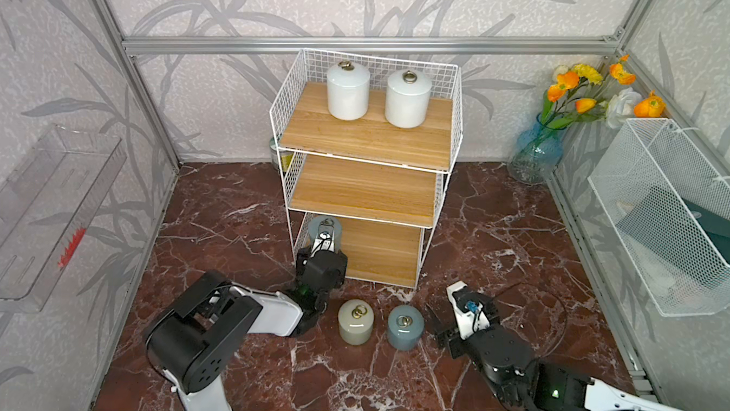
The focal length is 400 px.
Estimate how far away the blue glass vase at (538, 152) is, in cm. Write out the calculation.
Physical size ≈ 19.9 cm
Endpoints: (522, 183), (553, 120)
Size in the image = √((553 - 522)² + (183 - 120)²) = 70 px
Distance = focal length × physical size / size in the image = 400 × 19.9 / 70 = 113.7 cm
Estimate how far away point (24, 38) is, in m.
0.707
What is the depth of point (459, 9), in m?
0.922
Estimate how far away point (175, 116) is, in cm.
113.4
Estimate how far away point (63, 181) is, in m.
0.758
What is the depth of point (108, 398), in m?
0.818
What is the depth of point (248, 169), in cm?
121.7
